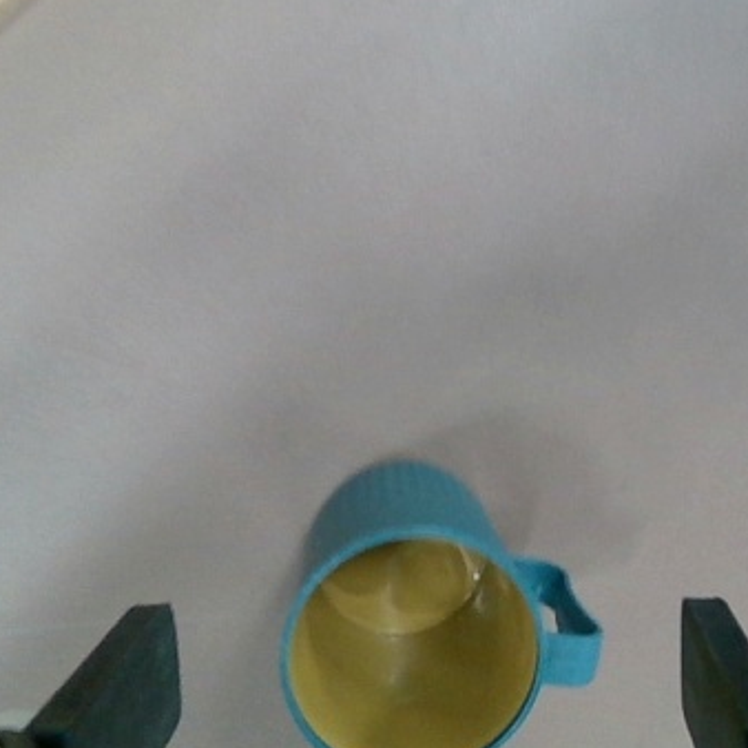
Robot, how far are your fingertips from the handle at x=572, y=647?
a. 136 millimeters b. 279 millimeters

a

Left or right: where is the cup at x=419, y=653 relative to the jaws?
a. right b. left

b

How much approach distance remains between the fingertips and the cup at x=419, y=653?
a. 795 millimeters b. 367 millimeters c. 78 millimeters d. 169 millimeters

d

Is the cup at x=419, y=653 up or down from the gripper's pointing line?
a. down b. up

a

